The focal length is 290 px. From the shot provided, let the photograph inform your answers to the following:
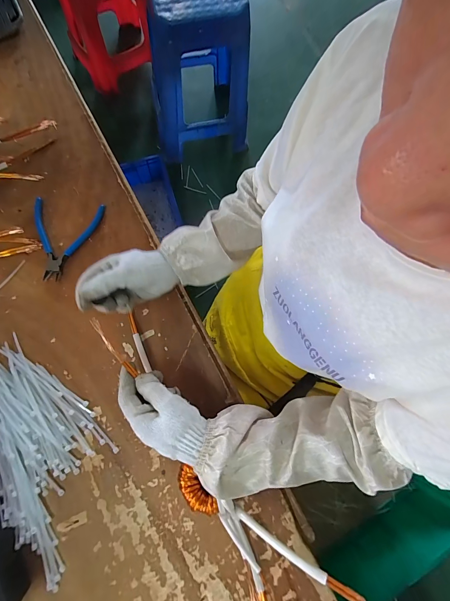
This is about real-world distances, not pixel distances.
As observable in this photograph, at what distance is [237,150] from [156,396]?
1363 mm

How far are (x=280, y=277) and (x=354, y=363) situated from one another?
0.340 feet

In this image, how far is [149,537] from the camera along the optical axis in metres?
0.40

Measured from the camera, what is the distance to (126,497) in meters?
0.41

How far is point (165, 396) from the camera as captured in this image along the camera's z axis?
351 millimetres

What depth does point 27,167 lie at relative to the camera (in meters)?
0.48

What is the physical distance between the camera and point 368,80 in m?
0.22

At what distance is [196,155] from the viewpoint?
4.268 feet

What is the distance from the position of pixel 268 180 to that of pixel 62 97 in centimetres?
43.6

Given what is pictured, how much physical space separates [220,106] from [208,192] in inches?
23.28

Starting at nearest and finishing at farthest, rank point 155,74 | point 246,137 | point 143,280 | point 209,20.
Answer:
point 143,280, point 209,20, point 155,74, point 246,137

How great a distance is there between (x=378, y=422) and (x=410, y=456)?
3.9 cm

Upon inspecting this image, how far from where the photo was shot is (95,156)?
1.617ft

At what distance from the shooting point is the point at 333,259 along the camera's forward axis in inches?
10.33

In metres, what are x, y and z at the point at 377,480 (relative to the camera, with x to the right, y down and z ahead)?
(0.160, 0.190, 0.326)

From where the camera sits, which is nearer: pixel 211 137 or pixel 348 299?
pixel 348 299

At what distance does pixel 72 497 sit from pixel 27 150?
0.56 meters

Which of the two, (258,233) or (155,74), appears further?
(155,74)

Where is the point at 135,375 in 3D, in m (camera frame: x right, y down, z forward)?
(-0.117, 0.097, 0.376)

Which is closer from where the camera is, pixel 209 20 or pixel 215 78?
pixel 209 20

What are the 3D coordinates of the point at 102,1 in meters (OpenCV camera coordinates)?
(-0.529, -1.293, 1.165)

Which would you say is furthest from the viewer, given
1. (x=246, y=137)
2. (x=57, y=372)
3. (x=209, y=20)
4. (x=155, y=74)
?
(x=246, y=137)

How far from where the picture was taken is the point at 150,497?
0.41 metres
